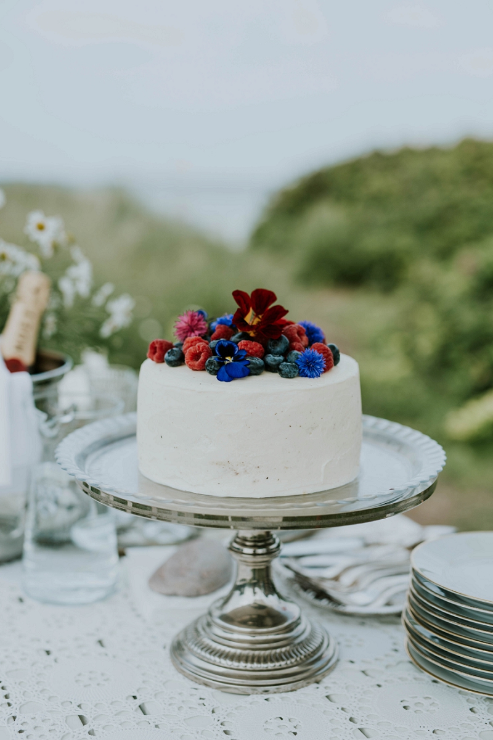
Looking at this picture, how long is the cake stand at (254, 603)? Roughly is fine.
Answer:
Roughly 29 cm
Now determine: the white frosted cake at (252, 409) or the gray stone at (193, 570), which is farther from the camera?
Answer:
The gray stone
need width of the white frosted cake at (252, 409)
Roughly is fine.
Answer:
Roughly 18 cm
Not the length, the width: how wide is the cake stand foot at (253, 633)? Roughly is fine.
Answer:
Roughly 13 cm
